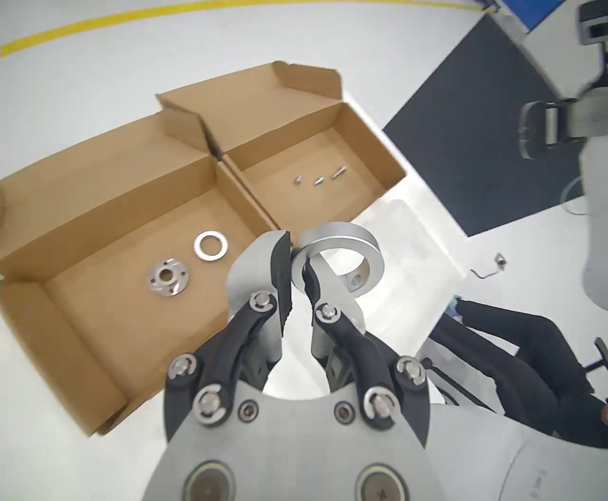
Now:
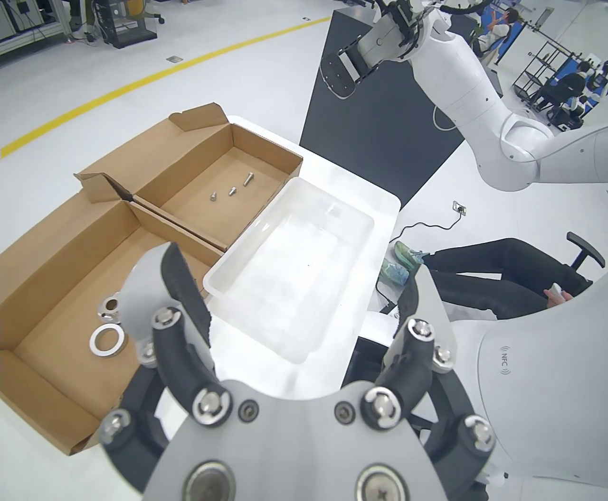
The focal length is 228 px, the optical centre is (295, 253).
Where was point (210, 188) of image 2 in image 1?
[296, 167]
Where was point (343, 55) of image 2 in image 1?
[552, 110]
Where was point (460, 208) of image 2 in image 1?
[502, 261]
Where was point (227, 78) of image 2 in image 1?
[324, 30]
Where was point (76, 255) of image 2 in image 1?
[143, 201]
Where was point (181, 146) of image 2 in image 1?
[282, 108]
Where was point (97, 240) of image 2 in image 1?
[169, 191]
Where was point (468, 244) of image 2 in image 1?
[494, 300]
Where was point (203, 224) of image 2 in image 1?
[279, 208]
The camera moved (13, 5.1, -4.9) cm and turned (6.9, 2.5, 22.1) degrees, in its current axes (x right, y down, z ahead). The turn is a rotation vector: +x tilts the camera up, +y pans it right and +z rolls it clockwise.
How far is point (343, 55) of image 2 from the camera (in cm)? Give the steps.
Same point in image 1: (552, 110)
Lens distortion: too large to triangulate
Depth ~ 29.8 cm
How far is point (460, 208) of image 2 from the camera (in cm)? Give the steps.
Same point in image 1: (502, 261)
Lens distortion: too large to triangulate
Depth ~ 187.1 cm
